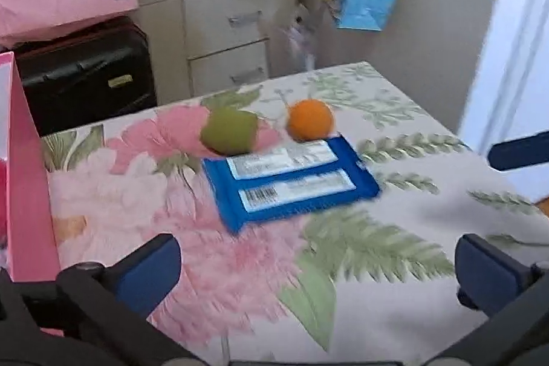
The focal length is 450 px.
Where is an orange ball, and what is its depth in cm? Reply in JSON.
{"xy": [309, 119], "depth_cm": 40.9}
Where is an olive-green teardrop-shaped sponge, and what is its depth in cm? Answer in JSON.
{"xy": [228, 133], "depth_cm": 39.0}
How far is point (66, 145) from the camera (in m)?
0.393
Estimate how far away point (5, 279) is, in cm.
8.0
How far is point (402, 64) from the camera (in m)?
0.948
